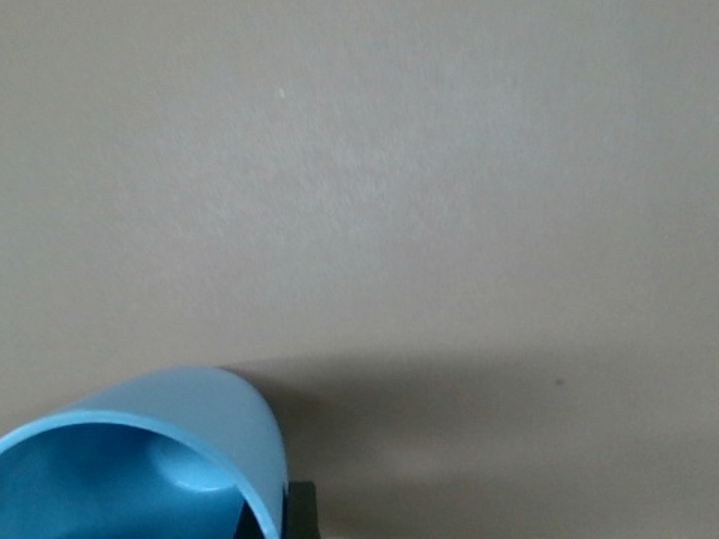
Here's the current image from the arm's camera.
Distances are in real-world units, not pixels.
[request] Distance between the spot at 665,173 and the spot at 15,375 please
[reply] That's roughly 253 mm.
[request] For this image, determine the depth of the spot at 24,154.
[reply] 210 mm or so.
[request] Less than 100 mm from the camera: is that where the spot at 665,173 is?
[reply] no
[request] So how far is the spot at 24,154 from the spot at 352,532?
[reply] Roughly 189 mm in a straight line.
